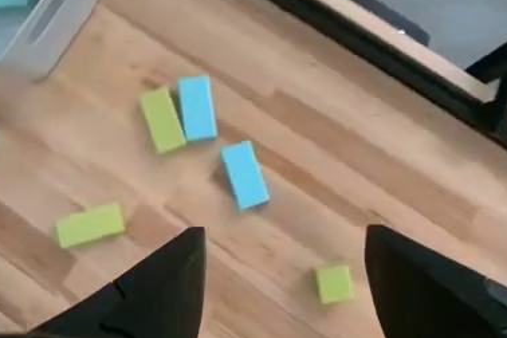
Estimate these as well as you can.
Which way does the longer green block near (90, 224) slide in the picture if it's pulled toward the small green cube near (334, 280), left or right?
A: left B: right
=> B: right
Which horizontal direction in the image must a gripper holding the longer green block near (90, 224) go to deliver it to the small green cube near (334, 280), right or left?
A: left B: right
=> B: right
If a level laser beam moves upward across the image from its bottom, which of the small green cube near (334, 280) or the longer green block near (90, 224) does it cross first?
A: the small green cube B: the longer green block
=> A: the small green cube
